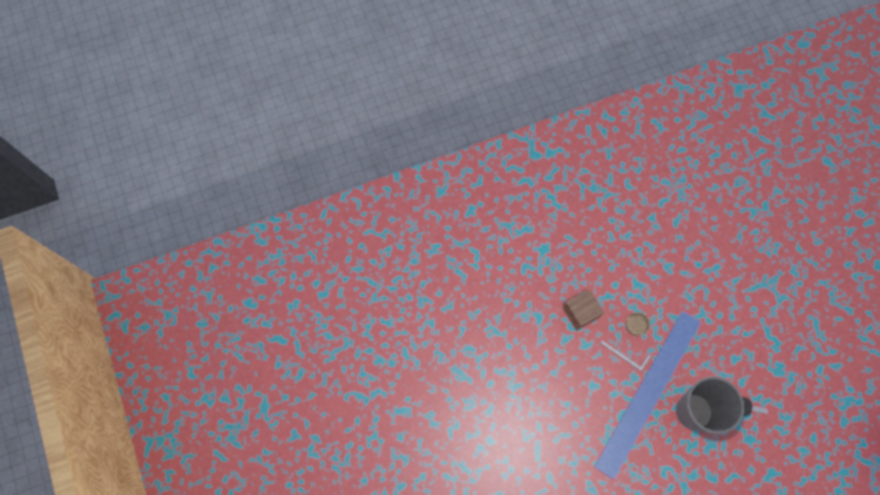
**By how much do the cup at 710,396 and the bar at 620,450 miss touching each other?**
approx. 0.024 meters

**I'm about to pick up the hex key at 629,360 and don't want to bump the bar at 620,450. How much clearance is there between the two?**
approx. 0.006 meters

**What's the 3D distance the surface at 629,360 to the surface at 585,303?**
approx. 0.102 meters

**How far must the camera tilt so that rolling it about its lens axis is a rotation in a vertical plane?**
approx. 73°

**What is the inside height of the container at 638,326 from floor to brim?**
approx. 0.012 meters

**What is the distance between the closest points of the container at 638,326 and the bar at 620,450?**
approx. 0.029 meters

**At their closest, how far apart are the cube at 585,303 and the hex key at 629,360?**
approx. 0.029 meters

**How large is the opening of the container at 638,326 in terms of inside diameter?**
approx. 0.031 meters

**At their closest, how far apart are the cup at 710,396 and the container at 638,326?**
approx. 0.094 meters

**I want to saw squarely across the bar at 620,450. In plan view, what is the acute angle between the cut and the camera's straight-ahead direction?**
approx. 57°

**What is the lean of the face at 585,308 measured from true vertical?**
approx. 90°

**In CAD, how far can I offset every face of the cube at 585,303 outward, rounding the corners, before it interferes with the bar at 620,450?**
approx. 0.093 meters

